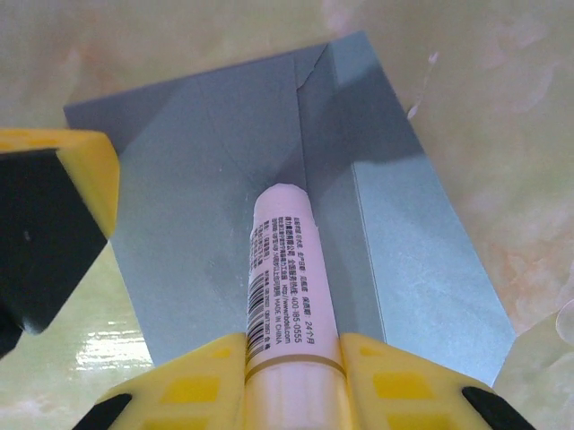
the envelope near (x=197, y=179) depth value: 0.148 metres
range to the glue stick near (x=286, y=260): 0.100 metres
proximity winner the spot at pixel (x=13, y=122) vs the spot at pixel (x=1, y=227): the spot at pixel (x=1, y=227)
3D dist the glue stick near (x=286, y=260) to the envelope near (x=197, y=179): 0.067 metres
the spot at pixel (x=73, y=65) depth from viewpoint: 0.136 metres
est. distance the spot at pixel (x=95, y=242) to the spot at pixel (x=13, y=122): 0.068 metres
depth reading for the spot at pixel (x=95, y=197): 0.115 metres
